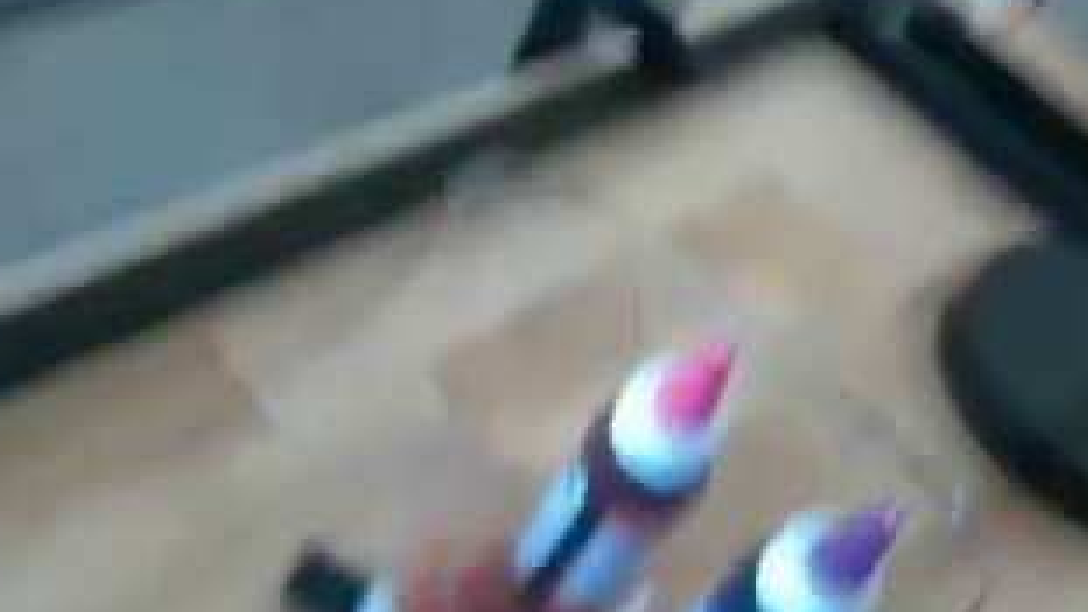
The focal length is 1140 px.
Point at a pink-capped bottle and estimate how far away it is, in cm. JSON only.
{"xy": [624, 491], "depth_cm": 29.4}
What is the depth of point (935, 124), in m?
0.576
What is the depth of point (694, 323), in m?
0.454
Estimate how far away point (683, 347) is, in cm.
44.5
